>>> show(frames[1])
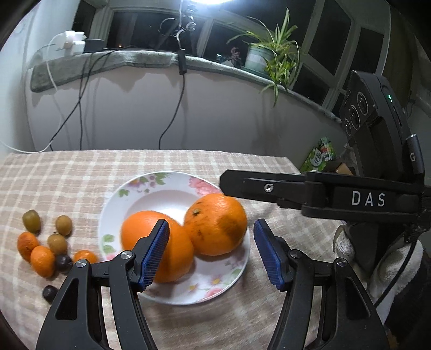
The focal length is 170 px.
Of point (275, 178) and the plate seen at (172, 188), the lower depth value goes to point (275, 178).
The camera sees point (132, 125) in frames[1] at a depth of 414 mm.
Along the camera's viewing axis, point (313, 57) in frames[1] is 1022 mm out.
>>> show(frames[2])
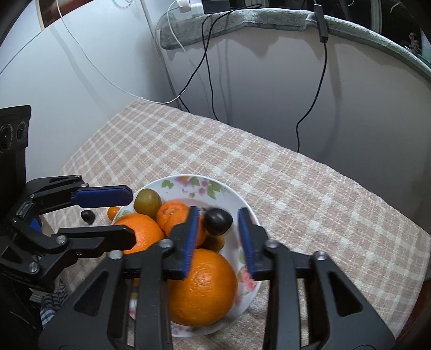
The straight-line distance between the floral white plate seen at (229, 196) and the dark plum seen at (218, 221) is 53 mm.
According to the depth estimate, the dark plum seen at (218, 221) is 121 mm from the camera.
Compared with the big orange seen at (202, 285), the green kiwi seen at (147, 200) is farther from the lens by 75 mm.
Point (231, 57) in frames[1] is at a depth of 925 mm.
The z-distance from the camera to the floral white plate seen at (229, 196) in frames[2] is 171 mm.
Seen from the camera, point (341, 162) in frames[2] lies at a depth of 316 mm.
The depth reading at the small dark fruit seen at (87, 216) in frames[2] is 207 mm.
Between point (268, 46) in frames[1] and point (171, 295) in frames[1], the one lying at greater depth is point (268, 46) in frames[1].
